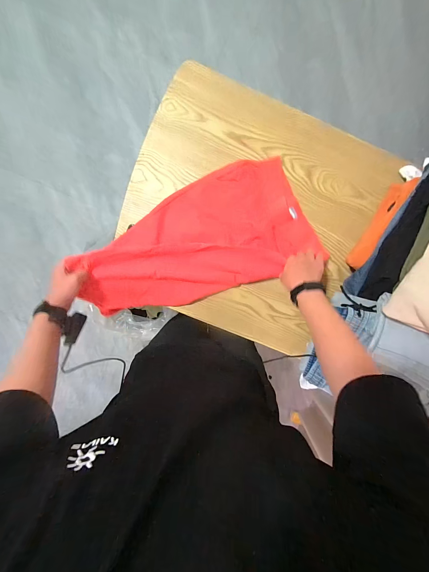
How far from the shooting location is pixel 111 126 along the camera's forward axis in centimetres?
130.4

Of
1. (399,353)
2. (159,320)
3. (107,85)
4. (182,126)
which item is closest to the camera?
(399,353)

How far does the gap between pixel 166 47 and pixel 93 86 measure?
433 mm

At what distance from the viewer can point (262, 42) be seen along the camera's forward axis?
1268mm

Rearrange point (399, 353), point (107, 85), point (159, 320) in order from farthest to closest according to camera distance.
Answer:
point (107, 85) → point (159, 320) → point (399, 353)

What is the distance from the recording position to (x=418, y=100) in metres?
1.287

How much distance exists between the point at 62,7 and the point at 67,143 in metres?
0.631

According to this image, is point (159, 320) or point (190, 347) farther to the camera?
point (159, 320)

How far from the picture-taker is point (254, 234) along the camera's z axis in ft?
2.128

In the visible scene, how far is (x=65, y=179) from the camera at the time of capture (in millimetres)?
1367

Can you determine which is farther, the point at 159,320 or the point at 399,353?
the point at 159,320

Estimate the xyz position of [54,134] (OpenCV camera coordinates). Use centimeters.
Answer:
(-87.9, -82.8, 135.8)

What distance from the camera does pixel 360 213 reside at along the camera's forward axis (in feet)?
2.075

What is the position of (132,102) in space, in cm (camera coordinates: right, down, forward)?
(-41.0, -92.5, 124.5)

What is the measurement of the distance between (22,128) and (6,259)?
722 mm

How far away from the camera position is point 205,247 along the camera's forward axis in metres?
0.626

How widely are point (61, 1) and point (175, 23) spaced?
1.942ft

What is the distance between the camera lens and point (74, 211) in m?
1.364

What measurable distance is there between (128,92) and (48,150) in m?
0.543

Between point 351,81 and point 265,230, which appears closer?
point 265,230

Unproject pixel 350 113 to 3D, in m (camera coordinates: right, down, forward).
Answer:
(0.719, -0.912, 1.310)

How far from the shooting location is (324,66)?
1.252 metres

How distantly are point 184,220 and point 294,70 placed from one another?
128.4cm
